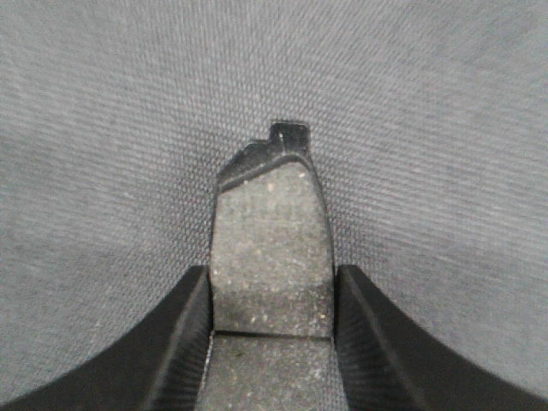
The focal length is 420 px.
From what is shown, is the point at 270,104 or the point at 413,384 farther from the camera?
the point at 270,104

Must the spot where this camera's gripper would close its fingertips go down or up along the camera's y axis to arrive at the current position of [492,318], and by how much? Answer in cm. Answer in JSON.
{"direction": "down", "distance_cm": 2.0}

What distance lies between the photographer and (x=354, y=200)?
0.523 feet

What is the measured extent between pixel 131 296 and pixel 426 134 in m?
0.127

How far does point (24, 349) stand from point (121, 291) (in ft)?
0.150

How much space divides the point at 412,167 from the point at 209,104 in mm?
78

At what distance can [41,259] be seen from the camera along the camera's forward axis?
0.531ft

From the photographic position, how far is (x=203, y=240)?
16.1 centimetres

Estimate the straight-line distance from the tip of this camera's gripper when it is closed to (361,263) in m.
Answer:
0.054

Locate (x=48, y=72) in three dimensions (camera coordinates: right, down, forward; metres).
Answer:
(-0.080, -0.042, 0.151)

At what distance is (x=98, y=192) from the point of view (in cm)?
15.8

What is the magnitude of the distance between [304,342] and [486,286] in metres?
0.090

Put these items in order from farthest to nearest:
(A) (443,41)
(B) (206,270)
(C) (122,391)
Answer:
(A) (443,41) → (B) (206,270) → (C) (122,391)

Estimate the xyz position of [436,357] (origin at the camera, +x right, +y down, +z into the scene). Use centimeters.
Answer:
(2.8, 2.9, 7.5)

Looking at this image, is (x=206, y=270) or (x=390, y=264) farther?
(x=390, y=264)

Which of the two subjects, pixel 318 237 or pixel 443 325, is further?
pixel 443 325

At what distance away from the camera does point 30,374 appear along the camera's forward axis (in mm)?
169

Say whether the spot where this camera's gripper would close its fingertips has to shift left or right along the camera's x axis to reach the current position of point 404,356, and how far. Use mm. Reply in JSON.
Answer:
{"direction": "right", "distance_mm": 23}

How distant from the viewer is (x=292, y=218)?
116mm

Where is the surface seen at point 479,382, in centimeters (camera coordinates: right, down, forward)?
(3.2, 3.0, 6.7)

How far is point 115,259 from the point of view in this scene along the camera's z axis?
162 mm

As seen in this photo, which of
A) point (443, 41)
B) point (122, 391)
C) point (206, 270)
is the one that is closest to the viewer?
point (122, 391)

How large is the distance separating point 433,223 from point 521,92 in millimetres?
56

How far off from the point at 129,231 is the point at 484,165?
0.134 metres

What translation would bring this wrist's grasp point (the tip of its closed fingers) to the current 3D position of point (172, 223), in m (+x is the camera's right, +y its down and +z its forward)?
(-0.038, -0.018, 0.040)

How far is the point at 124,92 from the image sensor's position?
0.501 ft

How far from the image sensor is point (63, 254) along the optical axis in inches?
6.36
